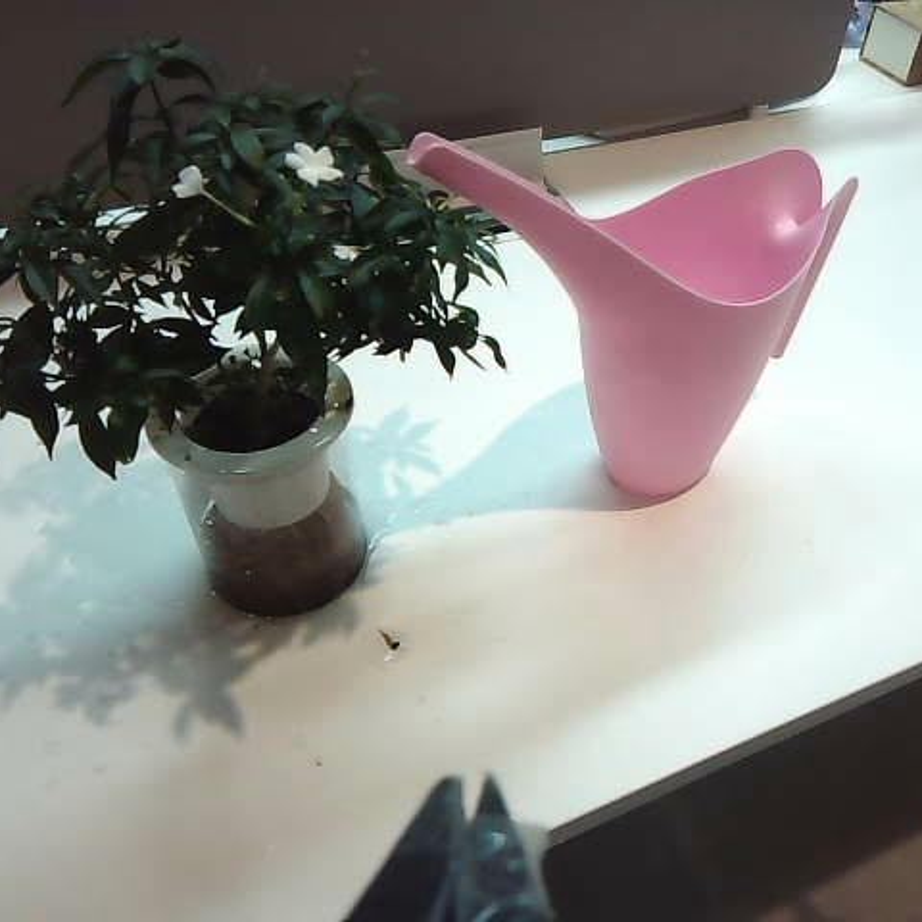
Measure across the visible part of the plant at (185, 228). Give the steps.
Physical size ≈ 20.0 cm
Endpoints: (137, 49), (245, 448)
Apparent size = √((245 − 137)² + (448 − 49)²) = 413 px
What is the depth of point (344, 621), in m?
0.55
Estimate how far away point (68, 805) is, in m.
0.46
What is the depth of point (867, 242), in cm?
91.1
